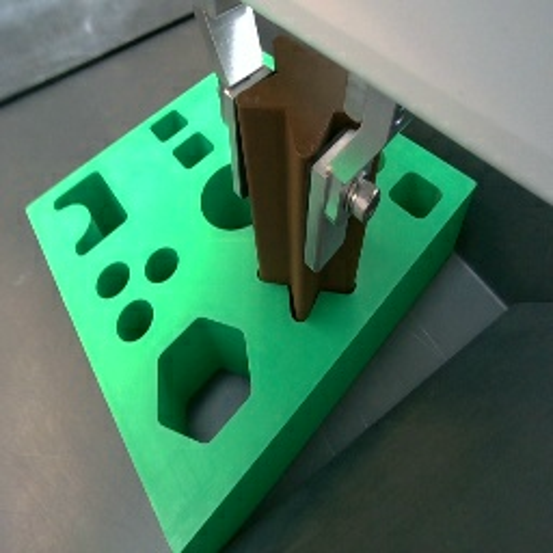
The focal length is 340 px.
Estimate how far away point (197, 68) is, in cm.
42.7
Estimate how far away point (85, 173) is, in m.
0.257
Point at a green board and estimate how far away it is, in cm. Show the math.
Position in the image: (147, 247)
Endpoints: (74, 174), (346, 383)
Size in the image = sqrt((346 - 74)^2 + (383 - 174)^2) = 343 px
Physical size: about 22.9 cm
Depth = focal length * physical size / size in the image = 340 * 22.9 / 343 = 22.7 cm
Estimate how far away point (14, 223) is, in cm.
32.9
